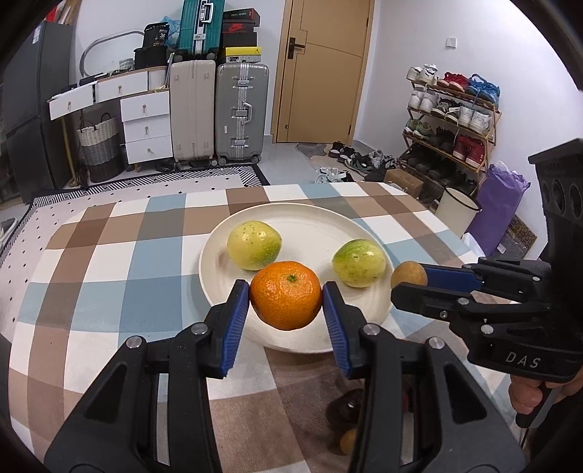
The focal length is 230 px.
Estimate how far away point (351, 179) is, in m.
1.339
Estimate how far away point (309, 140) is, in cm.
215.6
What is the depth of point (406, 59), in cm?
133.4
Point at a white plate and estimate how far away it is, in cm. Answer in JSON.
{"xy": [312, 232], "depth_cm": 28.4}
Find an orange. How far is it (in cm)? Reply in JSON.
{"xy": [284, 291], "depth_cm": 11.1}
